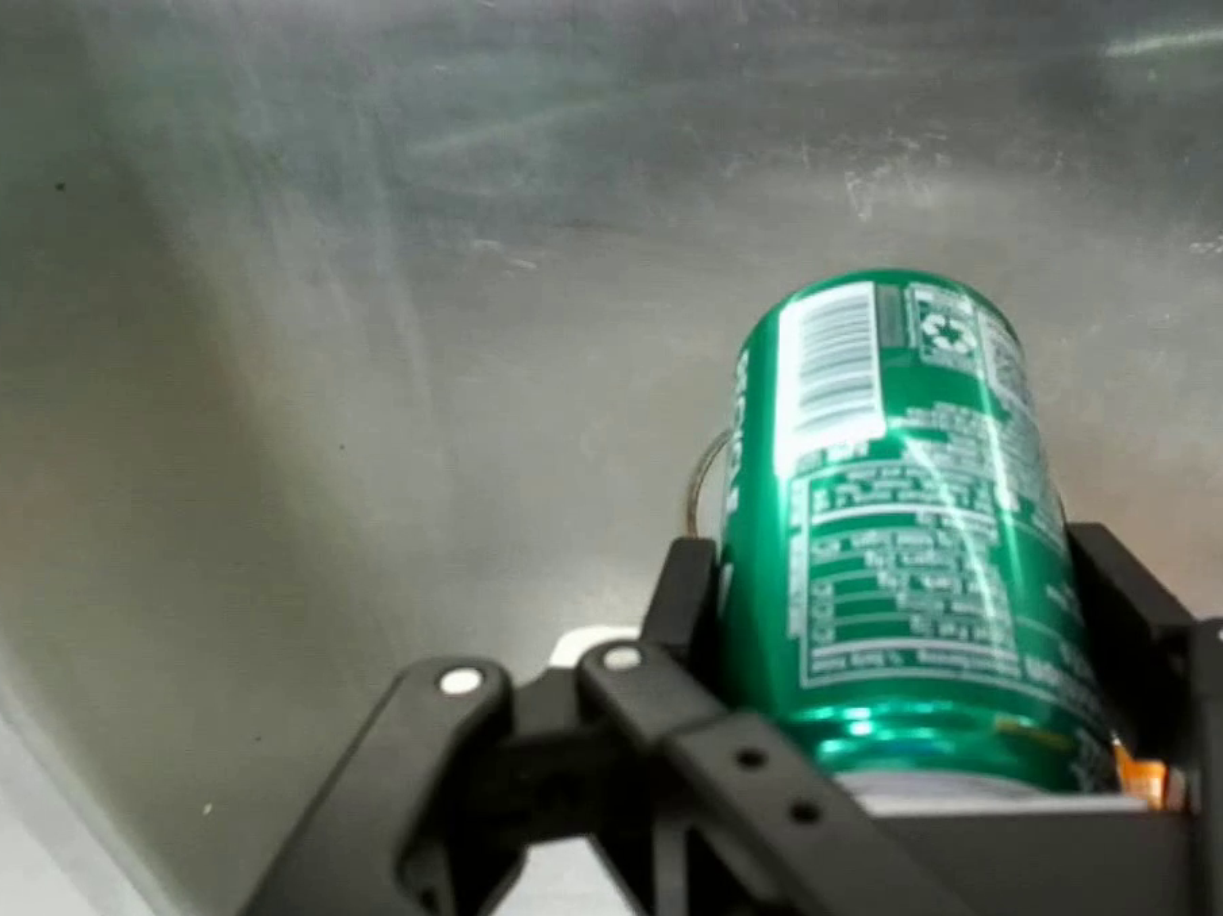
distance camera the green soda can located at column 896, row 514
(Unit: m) The camera is 0.137m from the green soda can located at column 896, row 514.
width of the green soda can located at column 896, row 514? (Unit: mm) Around 52mm, I'd say.
